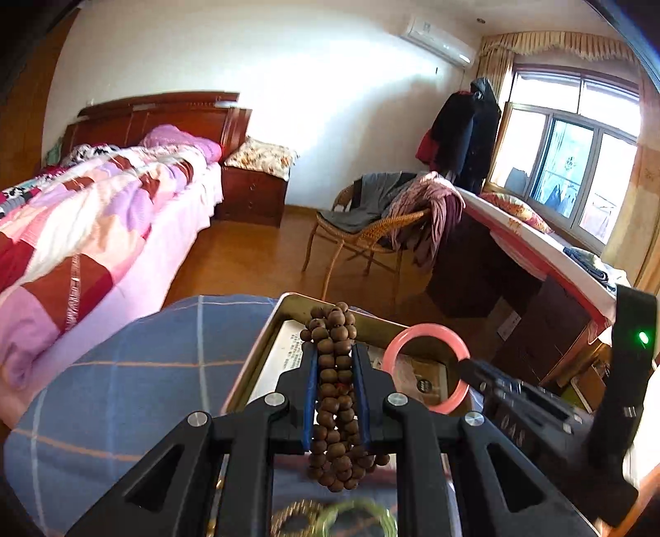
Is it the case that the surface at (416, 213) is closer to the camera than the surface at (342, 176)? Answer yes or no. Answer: yes
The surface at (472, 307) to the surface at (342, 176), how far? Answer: 1.63 m
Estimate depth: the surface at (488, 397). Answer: 0.11 m
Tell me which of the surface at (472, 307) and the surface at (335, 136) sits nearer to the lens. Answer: the surface at (472, 307)
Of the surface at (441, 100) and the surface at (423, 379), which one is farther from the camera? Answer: the surface at (441, 100)
